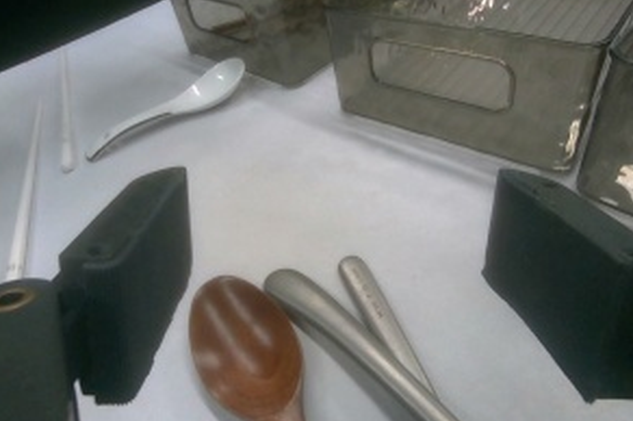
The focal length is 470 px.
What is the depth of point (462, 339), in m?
0.19
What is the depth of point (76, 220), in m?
0.29
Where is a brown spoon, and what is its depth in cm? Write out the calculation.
Pixel: (248, 354)
Edges: (192, 353), (300, 349)
Size in the image = √((300 - 192)² + (353 - 349)²) = 108 px
Actual size ≈ 4.3 cm
Distance = focal length · actual size / size in the image = 470 · 4.3 / 108 = 18.7 cm
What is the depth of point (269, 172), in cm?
29.4
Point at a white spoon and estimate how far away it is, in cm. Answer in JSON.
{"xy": [211, 90], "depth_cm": 36.4}
